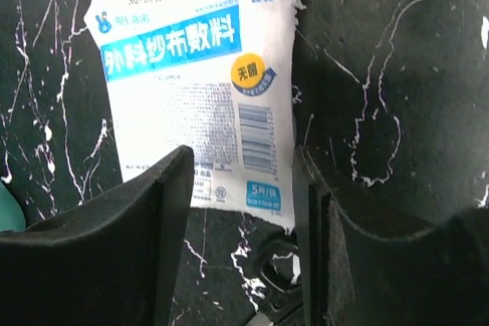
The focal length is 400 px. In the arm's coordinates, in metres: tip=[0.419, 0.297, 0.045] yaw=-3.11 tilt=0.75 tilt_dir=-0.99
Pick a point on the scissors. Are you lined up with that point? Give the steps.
Scissors: pixel (279, 320)
Where the gripper would land if lowered straight down: (251, 145)
Offset right in the image ≈ 0.005 m
Offset up in the image ≈ -0.099 m
Image right, in the arm's axes = (cos(yaw), sin(yaw)) = (cos(-3.11), sin(-3.11)) = (-1.000, -0.032)
Image up, in the arm's axes = (-sin(yaw), cos(yaw)) = (0.032, -1.000)
Move = offset right × image right + offset up × image up = 0.005 × (-1.000, -0.032) + (-0.099) × (0.032, -1.000) = (-0.008, 0.099) m
Goal = tip + move = (0.419, 0.297) + (-0.008, 0.099) = (0.411, 0.396) m
Length of the move = √((-0.008)² + 0.099²) = 0.099 m
Lined up (within 0.02 m)? 0.099 ≥ 0.02, so no
